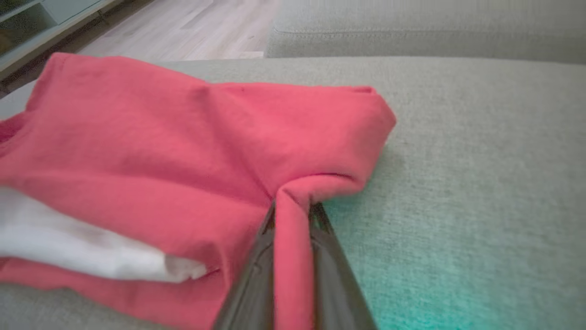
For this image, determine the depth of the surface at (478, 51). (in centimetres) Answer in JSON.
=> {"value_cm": 28.1}
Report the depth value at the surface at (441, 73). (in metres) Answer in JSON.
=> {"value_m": 0.160}
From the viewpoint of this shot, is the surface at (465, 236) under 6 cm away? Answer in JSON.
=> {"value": false}
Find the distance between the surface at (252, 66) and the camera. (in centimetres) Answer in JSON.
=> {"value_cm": 21.9}
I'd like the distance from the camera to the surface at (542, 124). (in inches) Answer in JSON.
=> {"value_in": 4.5}
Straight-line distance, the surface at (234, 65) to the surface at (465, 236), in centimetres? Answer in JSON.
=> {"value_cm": 23.6}
